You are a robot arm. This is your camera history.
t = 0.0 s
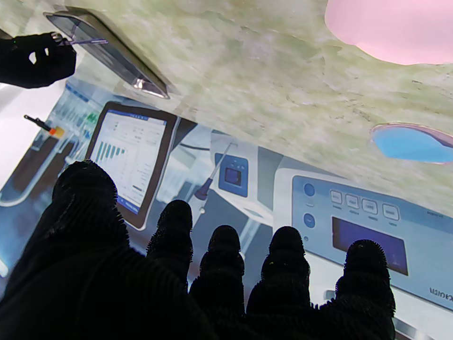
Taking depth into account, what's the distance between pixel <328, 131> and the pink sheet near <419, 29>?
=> roughly 18 centimeters
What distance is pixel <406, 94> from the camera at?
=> roughly 21 centimeters
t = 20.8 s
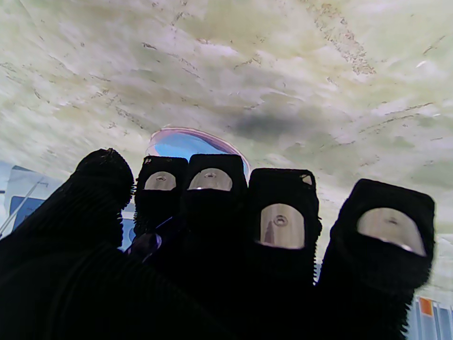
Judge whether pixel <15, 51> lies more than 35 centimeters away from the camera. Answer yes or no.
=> no
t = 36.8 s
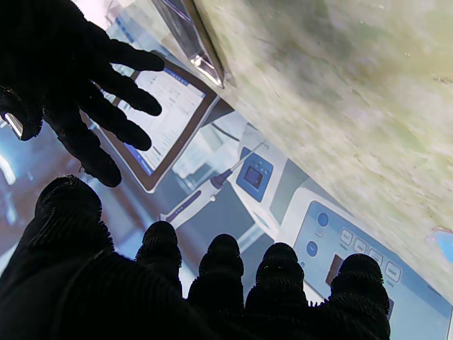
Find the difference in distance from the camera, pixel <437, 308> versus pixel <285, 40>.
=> roughly 29 centimeters
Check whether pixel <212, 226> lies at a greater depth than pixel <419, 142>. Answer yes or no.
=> yes
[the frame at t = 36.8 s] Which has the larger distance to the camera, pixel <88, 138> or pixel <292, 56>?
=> pixel <292, 56>
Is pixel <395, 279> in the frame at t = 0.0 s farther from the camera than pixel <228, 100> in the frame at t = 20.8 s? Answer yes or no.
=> yes
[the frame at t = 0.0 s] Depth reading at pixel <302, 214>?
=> roughly 59 centimeters
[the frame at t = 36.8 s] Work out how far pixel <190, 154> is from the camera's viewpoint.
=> roughly 76 centimeters
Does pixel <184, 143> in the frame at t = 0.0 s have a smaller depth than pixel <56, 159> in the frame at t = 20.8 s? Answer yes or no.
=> no
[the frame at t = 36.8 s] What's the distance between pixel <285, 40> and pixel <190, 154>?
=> roughly 56 centimeters
